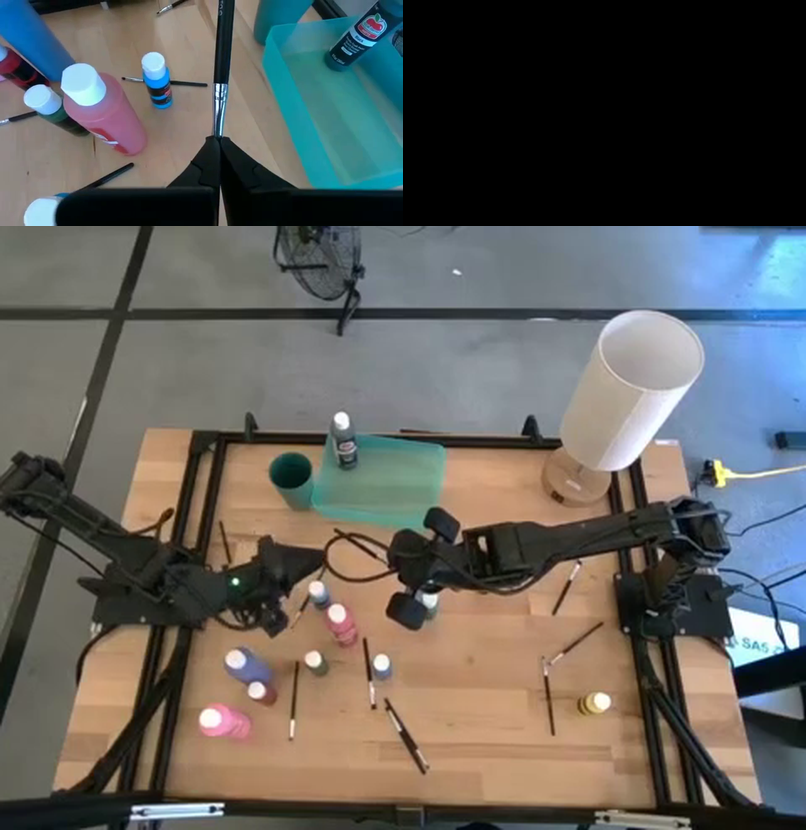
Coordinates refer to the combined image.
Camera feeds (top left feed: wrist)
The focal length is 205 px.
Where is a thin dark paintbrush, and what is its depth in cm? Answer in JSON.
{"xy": [221, 50], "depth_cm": 10.3}
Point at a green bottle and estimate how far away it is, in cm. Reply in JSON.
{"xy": [51, 107], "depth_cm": 22.3}
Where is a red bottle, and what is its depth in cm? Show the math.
Pixel: (104, 116)
Edges: (87, 130), (121, 85)
Apparent size = sqrt((121 - 87)**2 + (130 - 85)**2) = 56 px
Actual size ~ 4.9 cm
Distance = focal length * actual size / apparent size = 205 * 4.9 / 56 = 17.9 cm
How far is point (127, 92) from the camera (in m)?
0.329
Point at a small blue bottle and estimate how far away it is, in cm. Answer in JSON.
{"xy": [156, 78], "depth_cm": 24.7}
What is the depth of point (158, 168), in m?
0.285
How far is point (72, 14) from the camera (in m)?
0.390
